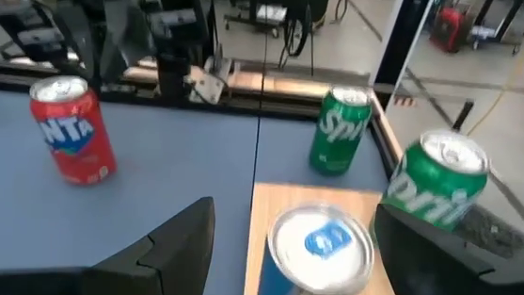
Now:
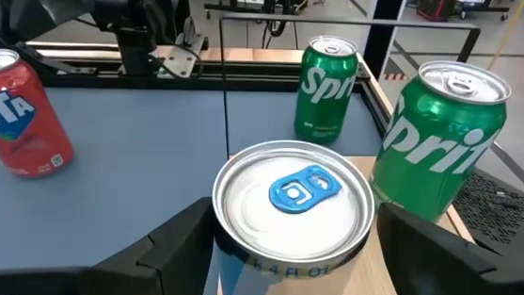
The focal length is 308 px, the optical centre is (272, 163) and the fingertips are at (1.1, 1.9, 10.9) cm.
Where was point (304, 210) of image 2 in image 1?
[326, 253]
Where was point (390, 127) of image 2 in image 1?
[395, 176]
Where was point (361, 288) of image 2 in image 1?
out of view
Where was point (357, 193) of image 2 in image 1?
[363, 245]
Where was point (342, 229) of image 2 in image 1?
[351, 270]
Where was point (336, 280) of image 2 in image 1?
out of view
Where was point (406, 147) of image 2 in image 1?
[406, 196]
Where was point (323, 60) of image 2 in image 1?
[340, 107]
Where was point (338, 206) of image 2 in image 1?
[348, 253]
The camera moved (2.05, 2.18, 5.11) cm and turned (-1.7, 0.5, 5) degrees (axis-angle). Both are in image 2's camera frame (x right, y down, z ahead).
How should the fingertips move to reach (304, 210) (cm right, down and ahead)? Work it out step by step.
In image 1: (326, 253)
Lens distortion: small
Without the rotation = (326, 253) rotated by (1.7, -0.5, -5) degrees = (330, 238)
Disparity in y = 238 - 210 = 28 px
Pixels from centre = 238 - 163 = 75 px
Depth = (focal length * move down - pixels from centre * move ahead) / disparity = (308 * 2.18 - 75 * 5.11) / 28 = (671.44 - 383.25) / 28 = 288.19 / 28 = 10.3 cm
Right of the camera = (x - centre x) * depth / focal length = (304 - 272) * 10.3 / 308 = 1.1 cm
Down from the camera = (y - centre y) * depth / focal length = (210 - 163) * 10.3 / 308 = 1.6 cm
Offset = (right, down, depth) - fingertips = (1.1, 1.6, 10.3) - (1.1, 1.9, 10.9) = (0.0, -0.3, -0.6) cm
Would closing now pinch that exact spot? yes
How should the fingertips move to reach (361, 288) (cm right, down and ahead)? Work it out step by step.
In image 1: out of view, so can't triangulate
Depth by eye ~ 21.6 cm
Right of the camera = (x - centre x) * depth / focal length = (361 - 272) * 21.6 / 308 = 6.2 cm
Down from the camera = (y - centre y) * depth / focal length = (288 - 163) * 21.6 / 308 = 8.8 cm
Offset = (right, down, depth) - fingertips = (6.2, 8.8, 21.6) - (1.1, 1.9, 10.9) = (5.1, 6.9, 10.7) cm
Would closing now pinch that exact spot? no
